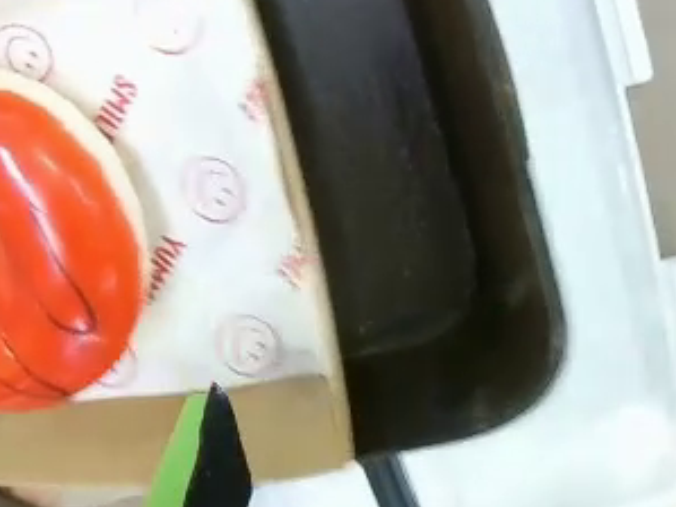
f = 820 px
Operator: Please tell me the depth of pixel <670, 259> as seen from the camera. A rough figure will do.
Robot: That's 17 inches.
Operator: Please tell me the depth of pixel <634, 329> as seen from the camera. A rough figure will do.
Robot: That's 17 inches.
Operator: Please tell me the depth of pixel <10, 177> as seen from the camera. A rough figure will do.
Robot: That's 7 inches.
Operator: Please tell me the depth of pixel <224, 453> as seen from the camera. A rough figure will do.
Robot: That's 6 inches.
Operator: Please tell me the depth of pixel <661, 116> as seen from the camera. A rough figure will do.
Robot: That's 16 inches.
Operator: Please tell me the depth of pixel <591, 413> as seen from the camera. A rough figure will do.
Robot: That's 18 inches.
